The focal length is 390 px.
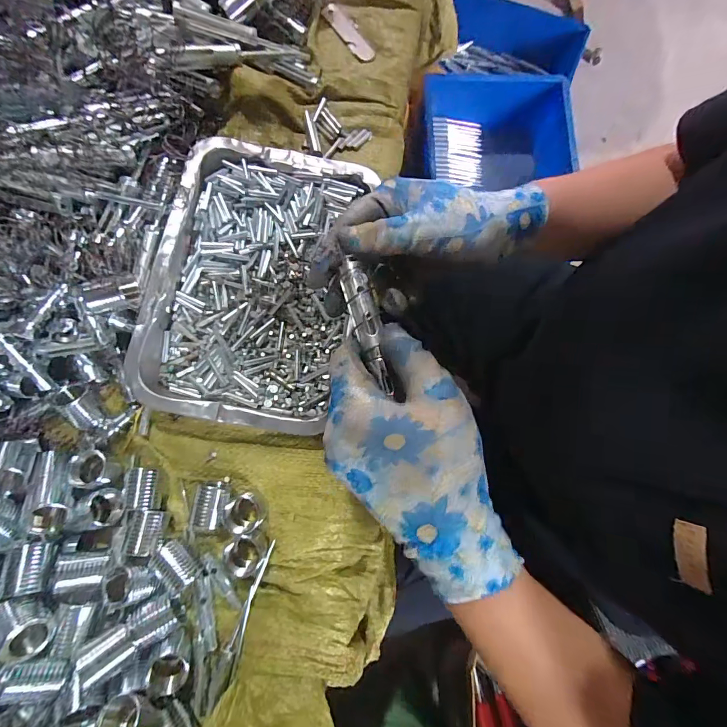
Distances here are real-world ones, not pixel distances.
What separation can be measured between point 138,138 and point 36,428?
0.27 metres

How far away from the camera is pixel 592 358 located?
0.28 meters

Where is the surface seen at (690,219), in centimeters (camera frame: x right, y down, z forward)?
(19.7, -8.7, 23.5)

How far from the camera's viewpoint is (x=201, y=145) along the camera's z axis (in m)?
0.36

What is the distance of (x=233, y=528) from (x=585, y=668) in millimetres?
242

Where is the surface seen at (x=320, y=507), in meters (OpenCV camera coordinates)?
(-0.036, 0.121, 0.325)

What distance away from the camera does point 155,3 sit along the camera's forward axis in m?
0.39

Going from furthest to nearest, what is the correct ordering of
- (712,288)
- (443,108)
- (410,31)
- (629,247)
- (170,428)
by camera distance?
(443,108) > (410,31) > (170,428) > (629,247) > (712,288)

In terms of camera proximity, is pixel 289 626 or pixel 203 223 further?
pixel 203 223

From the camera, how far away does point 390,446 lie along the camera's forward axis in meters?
0.20

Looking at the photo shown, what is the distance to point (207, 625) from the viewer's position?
302 mm

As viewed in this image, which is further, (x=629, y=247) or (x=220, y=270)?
(x=220, y=270)

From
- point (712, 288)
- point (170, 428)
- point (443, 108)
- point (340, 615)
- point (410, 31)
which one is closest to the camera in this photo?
point (712, 288)

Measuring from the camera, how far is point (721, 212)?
216 millimetres

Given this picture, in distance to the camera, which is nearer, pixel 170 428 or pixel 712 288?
pixel 712 288

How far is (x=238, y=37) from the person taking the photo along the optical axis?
1.272 ft

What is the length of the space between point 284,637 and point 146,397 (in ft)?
0.70

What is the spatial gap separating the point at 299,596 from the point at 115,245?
325mm

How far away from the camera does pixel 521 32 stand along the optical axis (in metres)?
1.09

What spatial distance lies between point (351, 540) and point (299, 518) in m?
0.05

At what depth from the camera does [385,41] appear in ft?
1.38

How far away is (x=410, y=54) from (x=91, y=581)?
1.867ft

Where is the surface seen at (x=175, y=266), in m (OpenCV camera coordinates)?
(-0.166, -0.086, 0.344)
